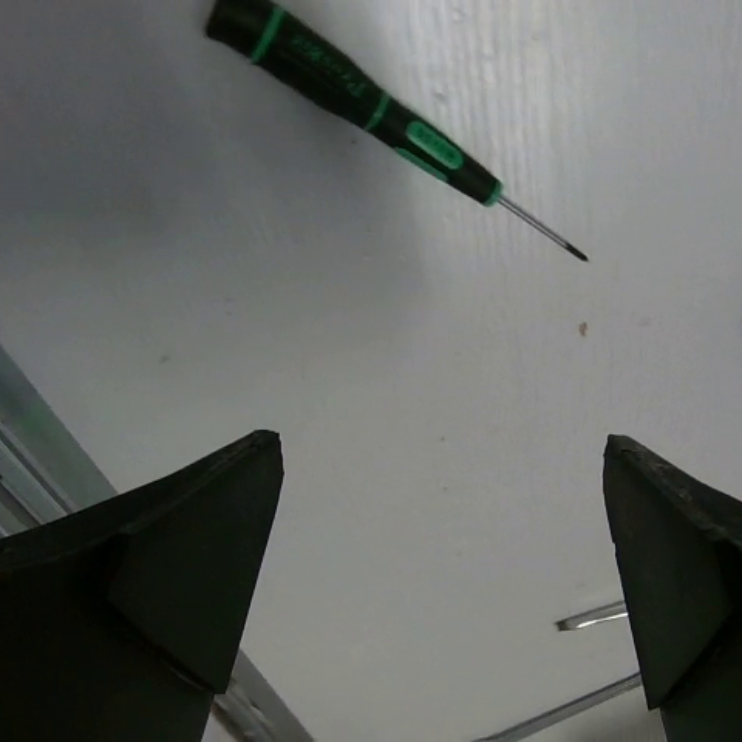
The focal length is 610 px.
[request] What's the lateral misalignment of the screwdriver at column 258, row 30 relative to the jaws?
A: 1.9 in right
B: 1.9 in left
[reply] B: 1.9 in left
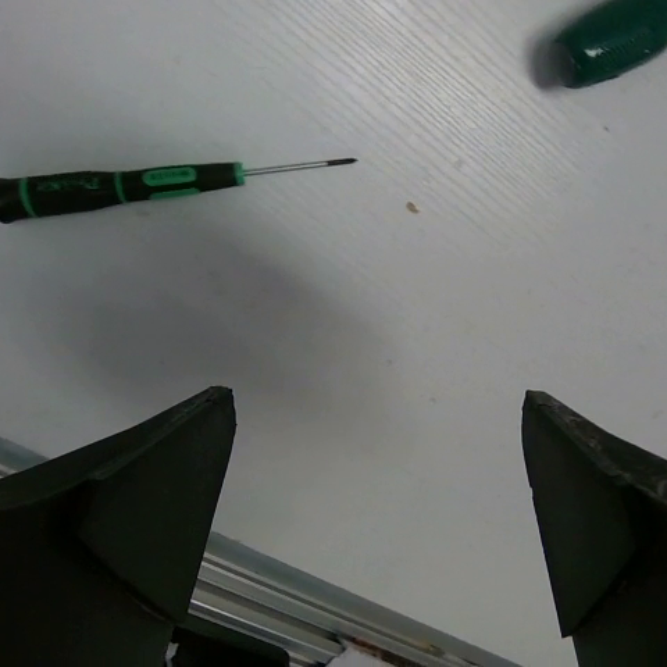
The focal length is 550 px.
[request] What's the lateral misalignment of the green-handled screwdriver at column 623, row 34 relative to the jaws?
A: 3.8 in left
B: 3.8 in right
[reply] B: 3.8 in right
